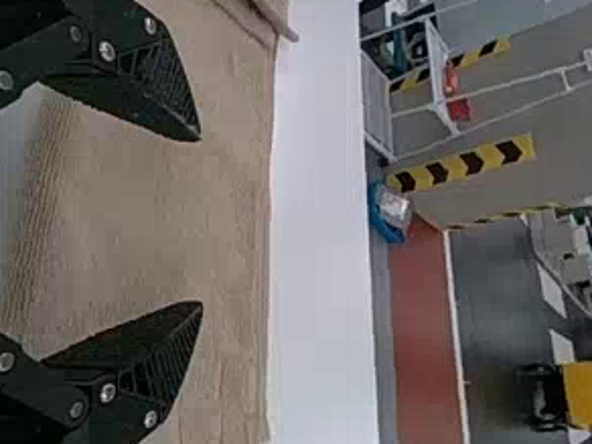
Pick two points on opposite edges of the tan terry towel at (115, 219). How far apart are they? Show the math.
Real size ≈ 15.2 cm
Edge pixels: (23, 218), (266, 222)
Size in pixels = √((266 − 23)² + (222 − 218)²) = 243 px
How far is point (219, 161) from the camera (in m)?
0.308
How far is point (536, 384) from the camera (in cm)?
462.2
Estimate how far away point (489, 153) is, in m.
2.191
